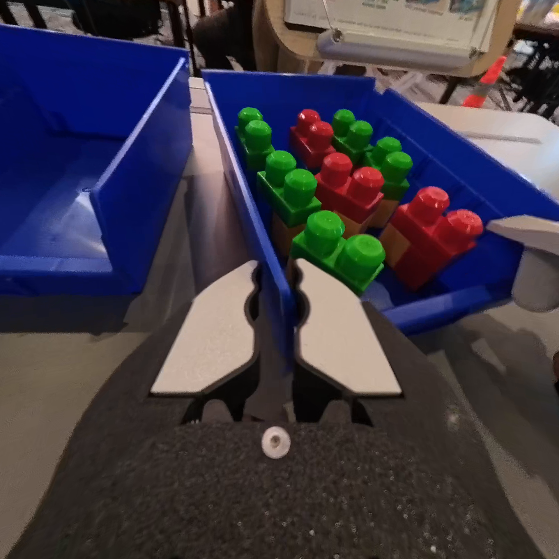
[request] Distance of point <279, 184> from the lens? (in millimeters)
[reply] approx. 207 mm
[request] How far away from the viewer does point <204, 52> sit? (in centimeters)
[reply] approx. 155.6 cm
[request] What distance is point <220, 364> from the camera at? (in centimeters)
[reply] approx. 7.0 cm
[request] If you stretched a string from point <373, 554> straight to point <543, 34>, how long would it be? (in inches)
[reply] approx. 124.1 in
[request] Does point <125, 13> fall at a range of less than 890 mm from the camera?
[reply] no
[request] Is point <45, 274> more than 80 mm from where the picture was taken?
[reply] yes
